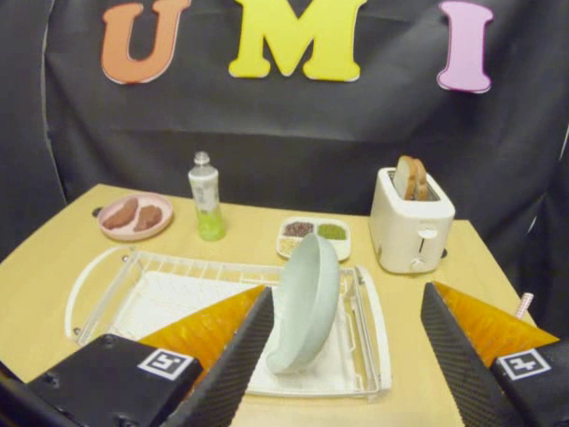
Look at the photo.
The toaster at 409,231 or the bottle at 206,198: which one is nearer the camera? toaster
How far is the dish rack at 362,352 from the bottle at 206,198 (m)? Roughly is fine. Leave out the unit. 0.43
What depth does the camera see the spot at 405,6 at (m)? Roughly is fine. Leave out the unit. 0.54
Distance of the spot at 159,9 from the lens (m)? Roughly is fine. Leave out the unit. 0.60
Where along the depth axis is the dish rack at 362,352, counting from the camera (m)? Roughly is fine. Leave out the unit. 0.36
